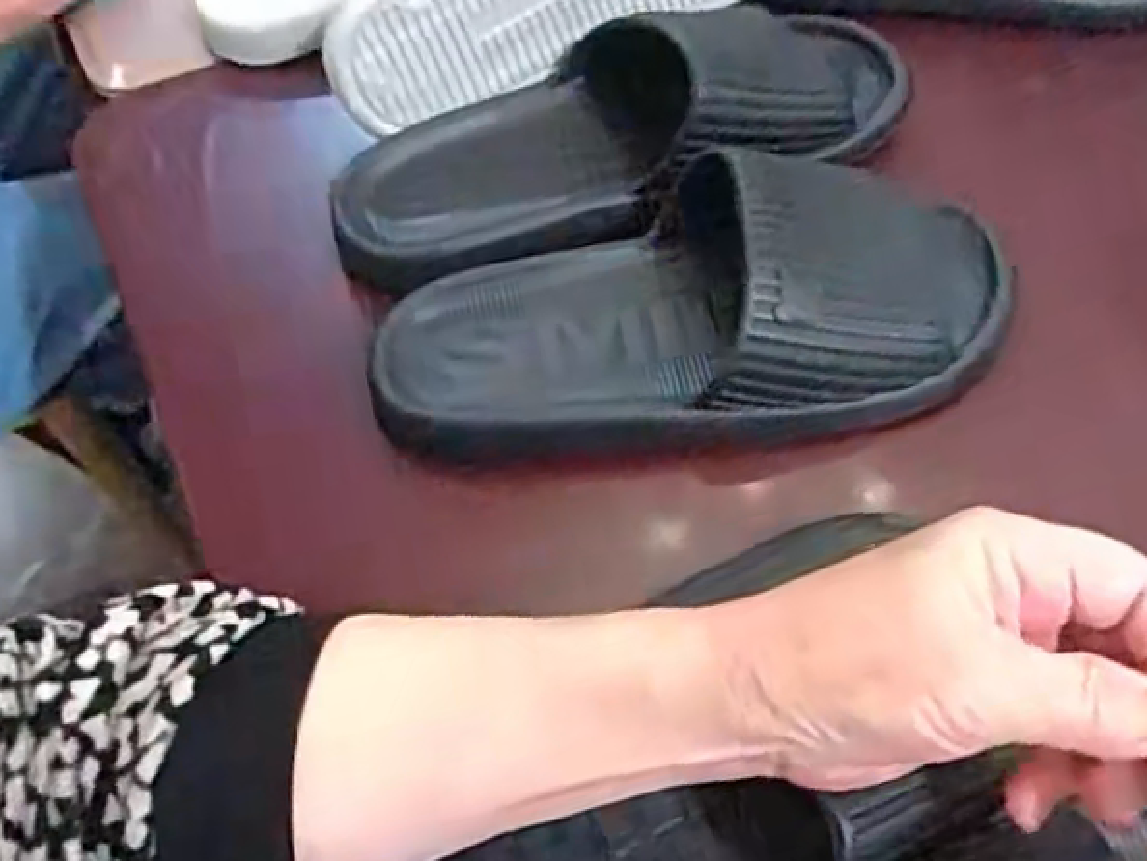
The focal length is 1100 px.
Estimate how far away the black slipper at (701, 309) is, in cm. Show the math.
Opposite edges: (374, 329), (1012, 289)
Physical size parallel to the image plane ≈ 25.7 cm
Size in the image = √((1012 - 374)² + (329 - 289)²) = 639 px
Depth = focal length · physical size / size in the image = 1100 · 25.7 / 639 = 44.2 cm
